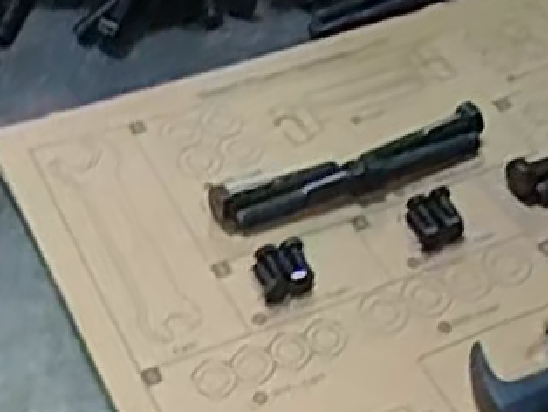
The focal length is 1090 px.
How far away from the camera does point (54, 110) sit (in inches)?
20.74

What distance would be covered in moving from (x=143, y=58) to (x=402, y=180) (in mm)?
162

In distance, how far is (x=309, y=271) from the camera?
44.4 cm

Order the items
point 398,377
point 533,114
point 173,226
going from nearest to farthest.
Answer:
point 398,377, point 173,226, point 533,114

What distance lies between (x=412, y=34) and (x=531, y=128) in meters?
0.08

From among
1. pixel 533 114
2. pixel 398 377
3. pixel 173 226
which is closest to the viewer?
pixel 398 377

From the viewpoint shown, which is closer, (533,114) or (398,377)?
(398,377)

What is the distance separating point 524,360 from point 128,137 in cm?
20.5

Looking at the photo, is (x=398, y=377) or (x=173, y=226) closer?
(x=398, y=377)

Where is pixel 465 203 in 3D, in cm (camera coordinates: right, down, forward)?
(8.4, -0.1, 47.9)

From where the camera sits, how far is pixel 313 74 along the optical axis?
0.53 metres

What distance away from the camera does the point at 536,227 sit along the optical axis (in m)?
0.47

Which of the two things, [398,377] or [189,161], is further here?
[189,161]

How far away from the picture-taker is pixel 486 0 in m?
0.57

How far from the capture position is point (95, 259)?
448 mm

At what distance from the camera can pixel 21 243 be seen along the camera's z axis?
47.2 centimetres

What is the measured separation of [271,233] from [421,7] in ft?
0.61

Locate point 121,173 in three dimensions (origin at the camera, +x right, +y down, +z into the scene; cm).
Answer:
(-6.8, -1.4, 48.6)

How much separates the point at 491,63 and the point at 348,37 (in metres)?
0.07

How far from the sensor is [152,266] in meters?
0.45

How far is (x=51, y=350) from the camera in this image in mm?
438

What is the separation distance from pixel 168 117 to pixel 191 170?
0.03m

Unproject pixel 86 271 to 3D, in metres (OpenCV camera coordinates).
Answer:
(-0.076, 0.027, 0.442)
